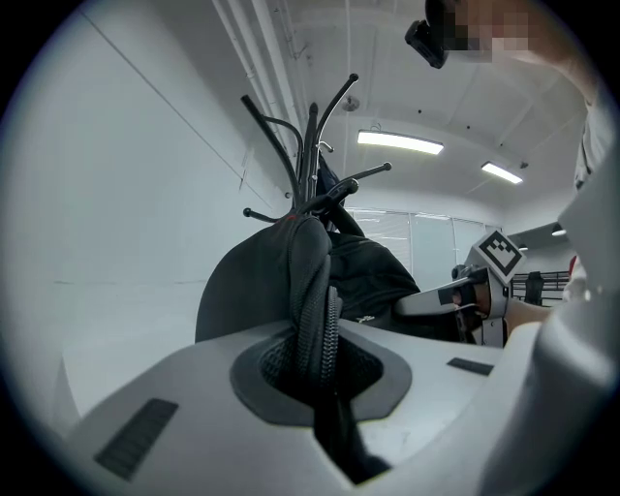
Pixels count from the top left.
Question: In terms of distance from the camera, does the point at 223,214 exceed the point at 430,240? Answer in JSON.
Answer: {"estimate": false}

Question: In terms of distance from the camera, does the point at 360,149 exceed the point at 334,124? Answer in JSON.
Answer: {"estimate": true}

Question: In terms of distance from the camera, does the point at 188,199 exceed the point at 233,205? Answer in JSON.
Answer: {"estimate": false}

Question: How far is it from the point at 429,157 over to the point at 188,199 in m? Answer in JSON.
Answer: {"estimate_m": 3.71}

